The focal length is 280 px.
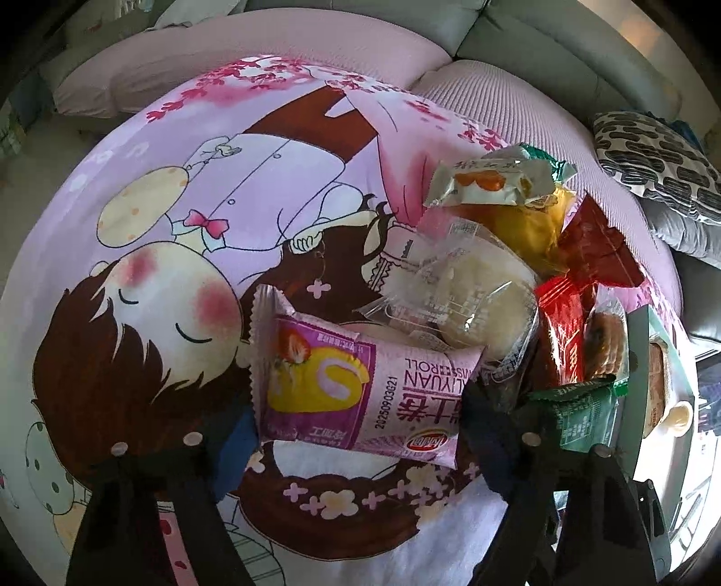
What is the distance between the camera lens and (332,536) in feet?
0.32

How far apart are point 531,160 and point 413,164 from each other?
0.286 ft

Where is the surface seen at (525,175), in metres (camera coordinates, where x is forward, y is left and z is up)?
(0.129, -0.099, 0.080)

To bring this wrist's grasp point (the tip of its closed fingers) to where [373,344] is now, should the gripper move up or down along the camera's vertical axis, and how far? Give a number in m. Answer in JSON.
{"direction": "up", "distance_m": 0.022}

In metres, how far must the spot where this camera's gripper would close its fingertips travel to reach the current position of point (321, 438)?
0.04

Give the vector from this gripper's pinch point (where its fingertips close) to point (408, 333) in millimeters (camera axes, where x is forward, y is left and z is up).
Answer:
(2, -24, 24)

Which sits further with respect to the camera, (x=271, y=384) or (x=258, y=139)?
(x=258, y=139)

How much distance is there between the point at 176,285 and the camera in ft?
0.38

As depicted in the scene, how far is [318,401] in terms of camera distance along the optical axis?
0.294 feet

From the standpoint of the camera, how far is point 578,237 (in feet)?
0.42

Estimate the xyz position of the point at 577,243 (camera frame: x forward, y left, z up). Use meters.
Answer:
(0.129, -0.135, 0.041)

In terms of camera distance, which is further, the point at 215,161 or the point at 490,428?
the point at 215,161

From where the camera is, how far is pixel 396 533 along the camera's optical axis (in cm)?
10.2

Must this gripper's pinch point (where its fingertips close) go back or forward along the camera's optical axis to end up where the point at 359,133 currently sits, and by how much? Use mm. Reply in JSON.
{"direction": "forward", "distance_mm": 45}

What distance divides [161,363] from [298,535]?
0.10 metres

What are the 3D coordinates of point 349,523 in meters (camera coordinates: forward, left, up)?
(0.101, 0.005, -0.099)

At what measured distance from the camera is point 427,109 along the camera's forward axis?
9.00 inches

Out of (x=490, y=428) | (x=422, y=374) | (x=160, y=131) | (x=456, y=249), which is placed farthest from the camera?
(x=160, y=131)

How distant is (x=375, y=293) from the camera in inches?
5.56

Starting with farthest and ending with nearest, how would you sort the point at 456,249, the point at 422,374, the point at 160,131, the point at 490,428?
the point at 160,131 → the point at 456,249 → the point at 422,374 → the point at 490,428

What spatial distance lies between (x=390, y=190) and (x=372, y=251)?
0.05 m

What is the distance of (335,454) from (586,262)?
17.4cm

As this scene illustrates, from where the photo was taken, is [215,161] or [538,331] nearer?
[538,331]

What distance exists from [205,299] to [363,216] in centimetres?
9.6

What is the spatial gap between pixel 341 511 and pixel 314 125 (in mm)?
238

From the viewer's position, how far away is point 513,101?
1.045ft

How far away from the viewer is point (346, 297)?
13.7cm
